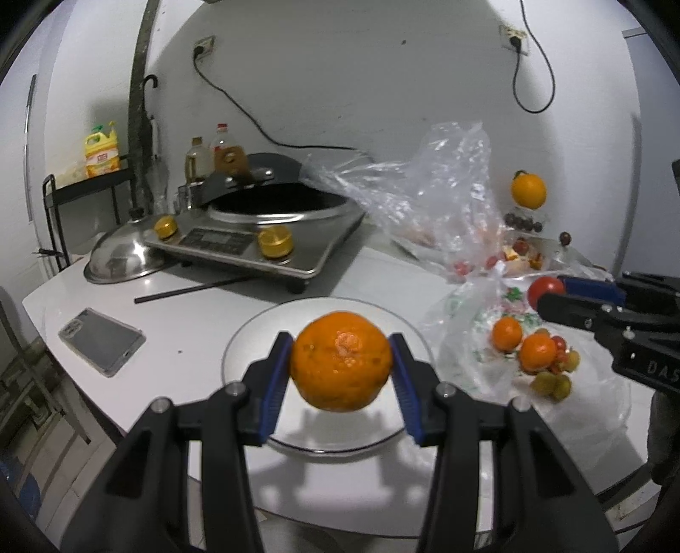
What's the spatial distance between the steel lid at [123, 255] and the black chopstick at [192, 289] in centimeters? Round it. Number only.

24

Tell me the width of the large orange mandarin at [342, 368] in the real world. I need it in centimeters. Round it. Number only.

4

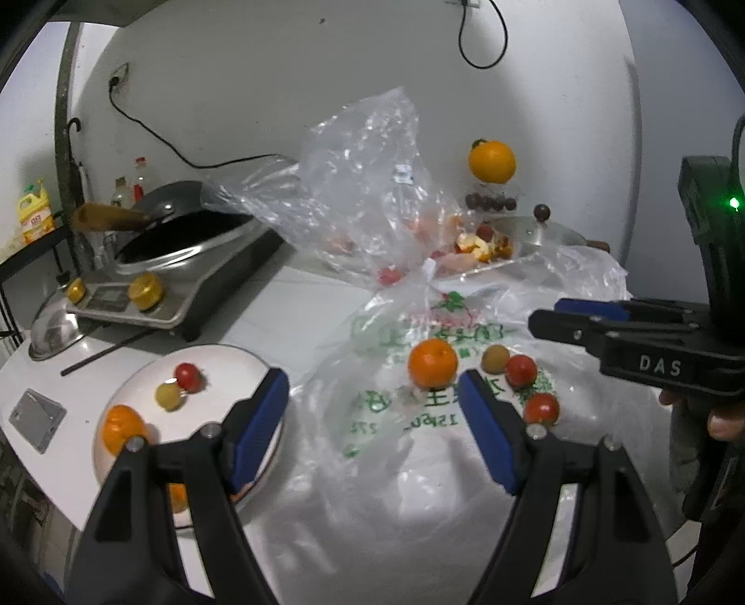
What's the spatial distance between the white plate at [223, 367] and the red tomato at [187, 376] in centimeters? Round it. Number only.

4

